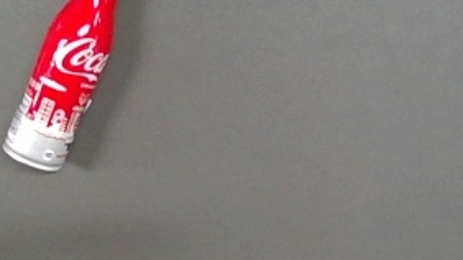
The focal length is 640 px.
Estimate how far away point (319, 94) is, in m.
0.538
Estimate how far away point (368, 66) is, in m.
0.530
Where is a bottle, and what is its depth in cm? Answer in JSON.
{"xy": [76, 48], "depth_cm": 49.4}
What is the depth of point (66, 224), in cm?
58.1
